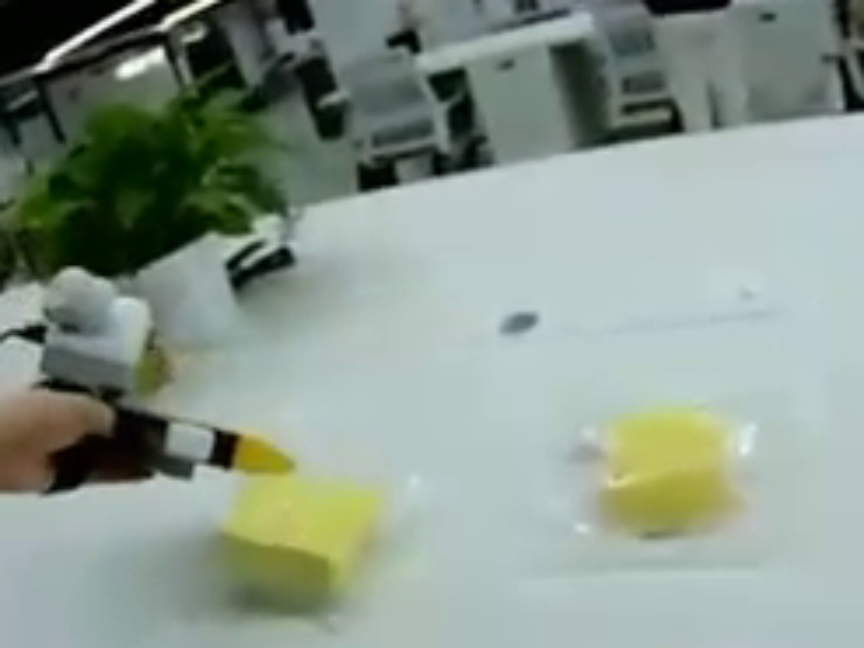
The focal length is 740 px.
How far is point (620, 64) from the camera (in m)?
2.866
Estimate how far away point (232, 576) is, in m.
0.498
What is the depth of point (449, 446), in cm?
55.4
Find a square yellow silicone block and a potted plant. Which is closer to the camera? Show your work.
Square yellow silicone block: at (295, 537), depth: about 44.6 cm
Potted plant: at (141, 204), depth: about 76.3 cm
Compare the depths: 44.6 < 76.3
Closer: square yellow silicone block
